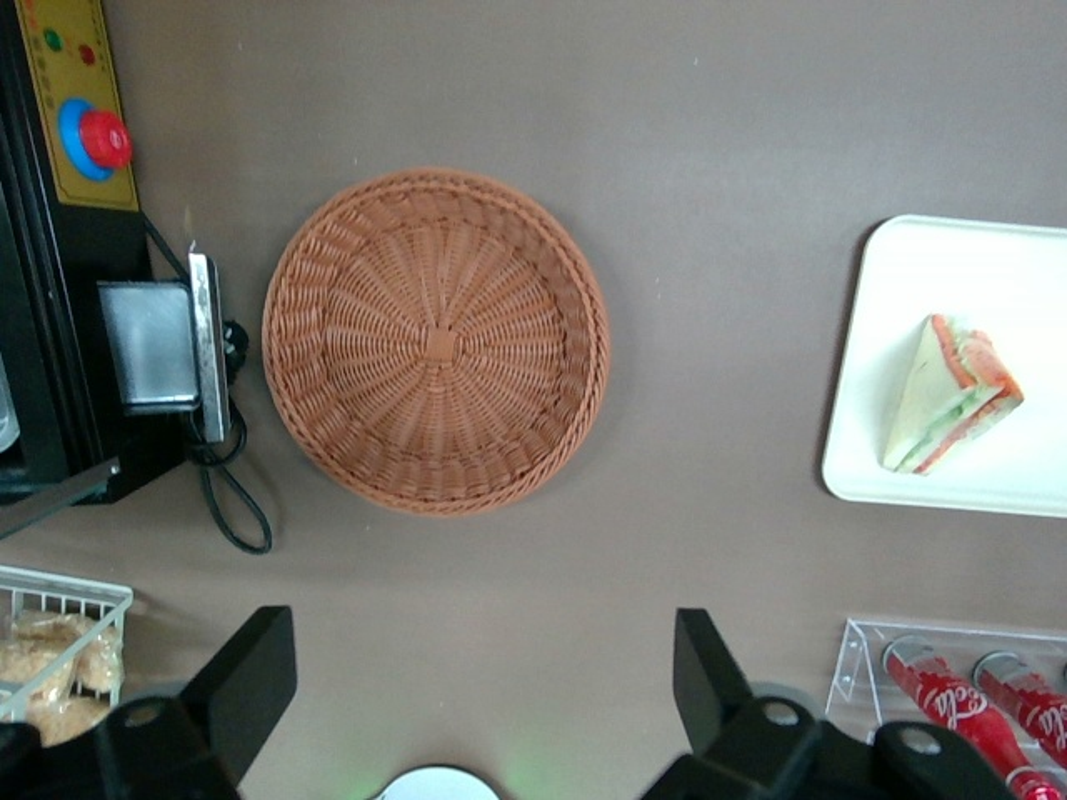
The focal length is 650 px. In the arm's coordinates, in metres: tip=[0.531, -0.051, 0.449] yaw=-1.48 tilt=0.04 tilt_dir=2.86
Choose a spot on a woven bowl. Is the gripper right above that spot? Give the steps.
Woven bowl: pixel (435, 317)
Where the gripper would land: (529, 368)
Gap right in the image ≈ -0.082 m
Gap up in the image ≈ 0.047 m
Image right, in the arm's axes = (cos(yaw), sin(yaw)) = (cos(-1.48), sin(-1.48)) = (0.091, -0.996)
Image up, in the arm's axes = (-sin(yaw), cos(yaw)) = (0.996, 0.091)
Move = gap right · image right + gap up · image up = -0.082 · (0.091, -0.996) + 0.047 · (0.996, 0.091) = (0.039, 0.086) m
Goal = tip + move = (0.531, -0.051) + (0.039, 0.086) = (0.570, 0.035) m
Distance to move = √(0.039² + 0.086²) = 0.094 m
Lined up (within 0.02 m)? 0.094 ≥ 0.02, so no
